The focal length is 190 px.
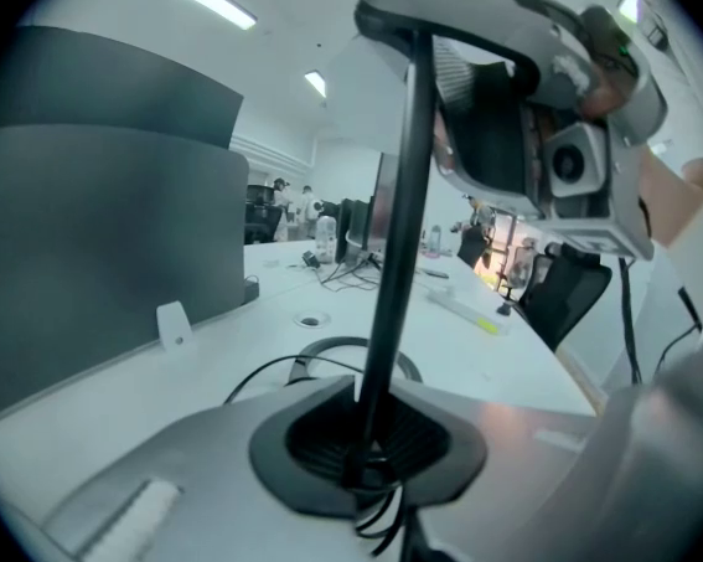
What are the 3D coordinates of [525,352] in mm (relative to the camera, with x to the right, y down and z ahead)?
(347, 141, 275)

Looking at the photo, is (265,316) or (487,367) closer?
(487,367)

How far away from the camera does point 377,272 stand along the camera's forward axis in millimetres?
718

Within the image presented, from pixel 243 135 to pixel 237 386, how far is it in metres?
3.764

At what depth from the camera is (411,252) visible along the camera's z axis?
0.067 meters

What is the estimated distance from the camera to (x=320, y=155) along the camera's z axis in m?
3.969

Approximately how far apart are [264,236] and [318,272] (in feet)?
5.400

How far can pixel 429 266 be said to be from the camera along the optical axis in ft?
3.427

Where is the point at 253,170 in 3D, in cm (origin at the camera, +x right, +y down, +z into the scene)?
(-199.1, -225.6, 328.3)

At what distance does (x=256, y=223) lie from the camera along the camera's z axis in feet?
5.951

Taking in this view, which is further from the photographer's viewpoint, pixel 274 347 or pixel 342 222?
pixel 342 222

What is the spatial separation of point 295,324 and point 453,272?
0.979 metres

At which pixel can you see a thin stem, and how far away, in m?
(396, 223), 0.067 m

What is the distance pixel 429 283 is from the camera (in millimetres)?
675

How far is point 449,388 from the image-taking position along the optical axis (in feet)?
0.657

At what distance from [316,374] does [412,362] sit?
0.130 metres

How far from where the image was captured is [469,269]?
1205mm

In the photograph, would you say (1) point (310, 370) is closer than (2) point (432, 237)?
Yes
